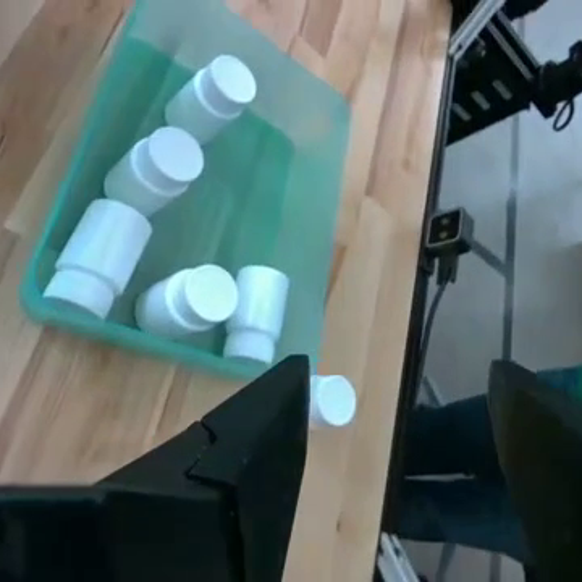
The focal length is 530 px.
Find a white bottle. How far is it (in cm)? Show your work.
Position in the image: (214, 97)
Edges: (192, 79), (232, 119)
Size in the image = sqrt((232 - 192)^2 + (119 - 79)^2) = 57 px
Physical size ≈ 3.8 cm
Depth = focal length * physical size / size in the image = 530 * 3.8 / 57 = 35.3 cm
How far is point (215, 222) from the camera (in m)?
0.416
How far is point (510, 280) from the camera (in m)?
2.645
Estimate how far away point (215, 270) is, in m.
0.325
